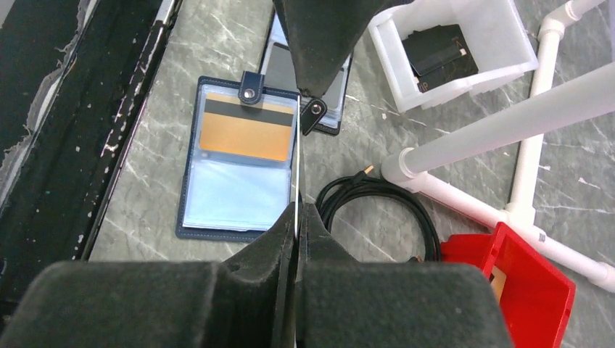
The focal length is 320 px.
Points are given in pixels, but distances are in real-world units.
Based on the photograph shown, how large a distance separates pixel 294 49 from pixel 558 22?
54.6cm

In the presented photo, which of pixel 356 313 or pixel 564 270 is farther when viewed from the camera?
pixel 564 270

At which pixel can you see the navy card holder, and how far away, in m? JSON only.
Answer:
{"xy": [239, 192], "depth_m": 0.303}

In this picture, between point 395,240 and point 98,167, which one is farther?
point 395,240

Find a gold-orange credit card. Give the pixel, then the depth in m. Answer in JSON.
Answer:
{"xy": [246, 130], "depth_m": 0.309}

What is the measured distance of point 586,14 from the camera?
57.7 centimetres

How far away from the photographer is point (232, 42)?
0.34 metres

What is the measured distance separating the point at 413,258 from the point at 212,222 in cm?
22.5

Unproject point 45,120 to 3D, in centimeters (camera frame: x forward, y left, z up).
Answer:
(27.1, 23.3, 4.5)

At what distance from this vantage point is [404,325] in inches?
1.15

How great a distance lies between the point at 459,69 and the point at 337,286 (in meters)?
0.47

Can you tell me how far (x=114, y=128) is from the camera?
0.948ft

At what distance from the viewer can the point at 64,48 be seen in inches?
11.14

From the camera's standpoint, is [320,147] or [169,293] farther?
[320,147]

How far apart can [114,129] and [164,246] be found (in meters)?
0.12

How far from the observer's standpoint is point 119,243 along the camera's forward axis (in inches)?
10.78

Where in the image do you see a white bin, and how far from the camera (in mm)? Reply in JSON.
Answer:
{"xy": [500, 43], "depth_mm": 406}

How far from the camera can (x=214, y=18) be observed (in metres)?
0.34

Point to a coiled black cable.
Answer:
(377,210)

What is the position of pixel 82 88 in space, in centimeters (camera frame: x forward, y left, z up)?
(28.6, 21.2, 7.8)

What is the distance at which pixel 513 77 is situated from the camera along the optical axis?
377 mm
